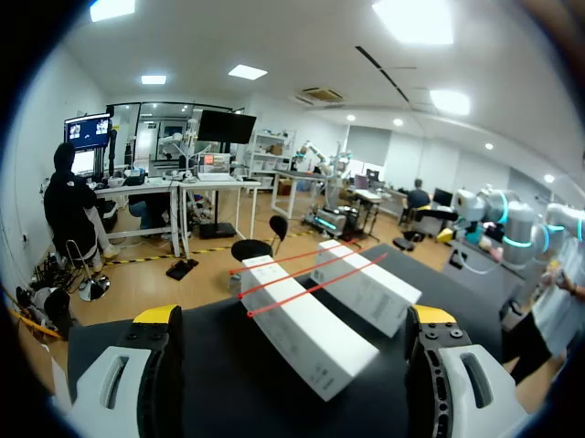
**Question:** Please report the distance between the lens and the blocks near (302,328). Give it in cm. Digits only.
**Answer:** 23

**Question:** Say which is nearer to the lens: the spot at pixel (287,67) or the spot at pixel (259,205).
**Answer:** spot at pixel (287,67)

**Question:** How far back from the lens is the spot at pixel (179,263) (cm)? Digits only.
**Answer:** 155

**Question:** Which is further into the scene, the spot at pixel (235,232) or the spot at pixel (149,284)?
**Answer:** spot at pixel (235,232)

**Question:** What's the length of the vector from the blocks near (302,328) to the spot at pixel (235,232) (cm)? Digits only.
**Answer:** 221

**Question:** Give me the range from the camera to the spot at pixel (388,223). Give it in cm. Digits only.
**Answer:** 419

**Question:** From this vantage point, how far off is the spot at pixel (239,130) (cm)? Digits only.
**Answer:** 188

